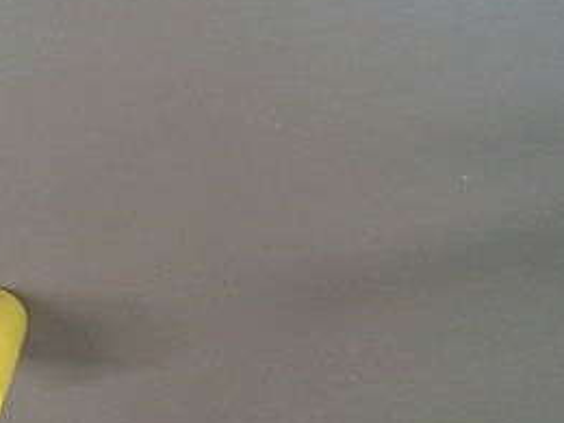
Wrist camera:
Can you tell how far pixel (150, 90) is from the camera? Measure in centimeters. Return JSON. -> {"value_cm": 52.9}
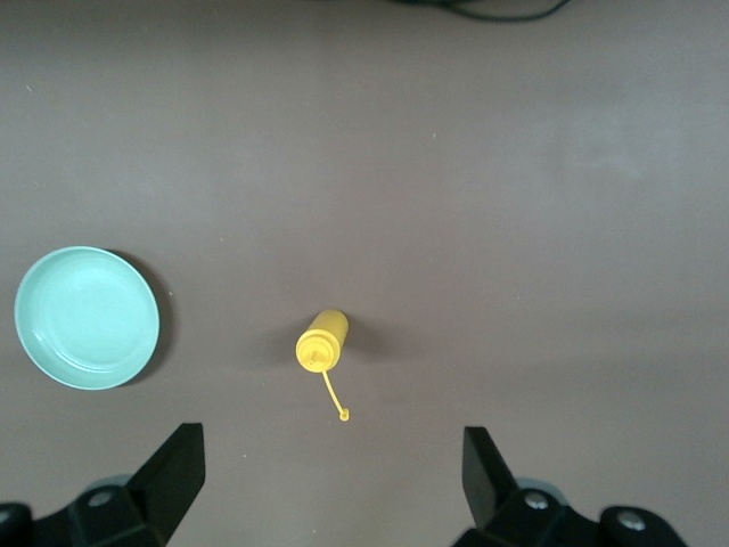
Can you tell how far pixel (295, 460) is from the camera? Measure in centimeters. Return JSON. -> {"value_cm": 63.5}
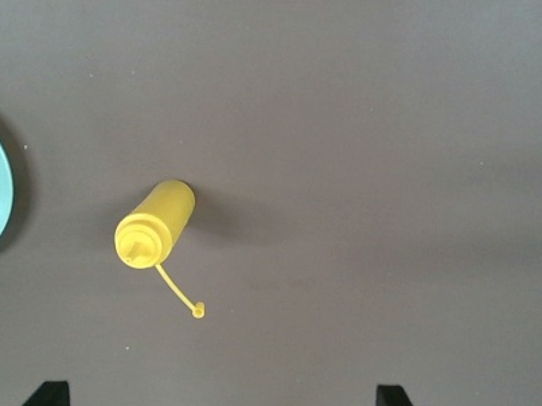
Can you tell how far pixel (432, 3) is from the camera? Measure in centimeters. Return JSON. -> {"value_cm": 50.7}
